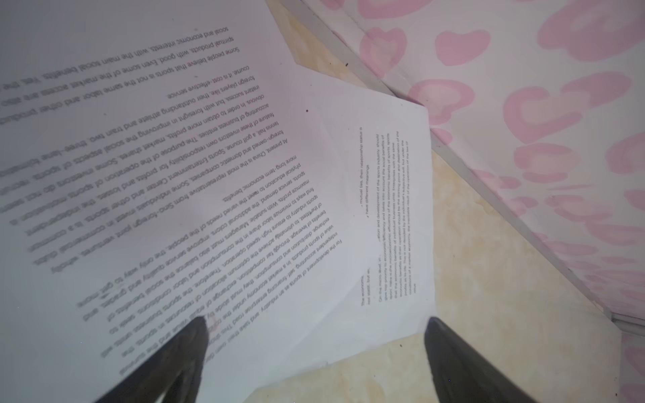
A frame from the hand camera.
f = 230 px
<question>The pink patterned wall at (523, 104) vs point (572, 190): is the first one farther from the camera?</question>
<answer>no</answer>
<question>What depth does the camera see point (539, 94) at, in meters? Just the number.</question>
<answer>0.198</answer>
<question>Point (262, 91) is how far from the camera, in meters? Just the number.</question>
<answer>0.158</answer>
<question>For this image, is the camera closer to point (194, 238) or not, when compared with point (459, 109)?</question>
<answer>yes</answer>
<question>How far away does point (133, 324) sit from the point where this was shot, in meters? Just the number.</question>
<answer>0.119</answer>
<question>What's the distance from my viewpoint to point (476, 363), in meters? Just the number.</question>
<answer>0.067</answer>
